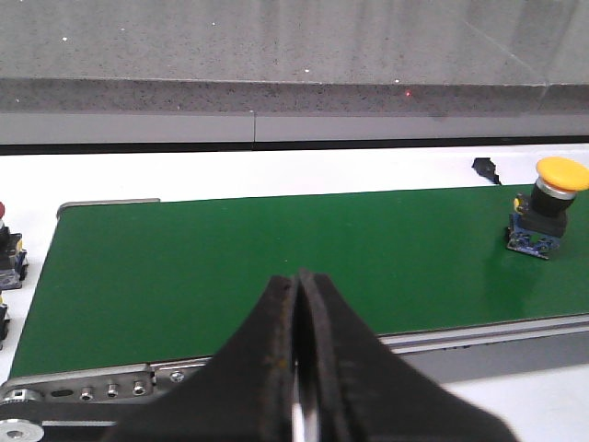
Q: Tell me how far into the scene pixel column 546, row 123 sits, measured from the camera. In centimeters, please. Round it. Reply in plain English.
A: From where the picture was taken, pixel column 546, row 123 is about 63 centimeters away.
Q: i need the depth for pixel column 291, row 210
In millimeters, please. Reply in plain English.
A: Measured from the camera, pixel column 291, row 210 is 396 millimeters away.
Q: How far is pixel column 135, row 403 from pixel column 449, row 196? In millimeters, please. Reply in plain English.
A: The segment joining pixel column 135, row 403 and pixel column 449, row 196 has a length of 316 millimeters.
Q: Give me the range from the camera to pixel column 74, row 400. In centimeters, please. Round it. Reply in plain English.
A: Seen from the camera, pixel column 74, row 400 lies at a depth of 27 centimeters.
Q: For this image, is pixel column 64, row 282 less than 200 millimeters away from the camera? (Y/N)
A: N
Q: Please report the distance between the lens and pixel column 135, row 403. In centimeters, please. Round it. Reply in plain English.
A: Relative to the camera, pixel column 135, row 403 sits at a depth of 27 centimeters.
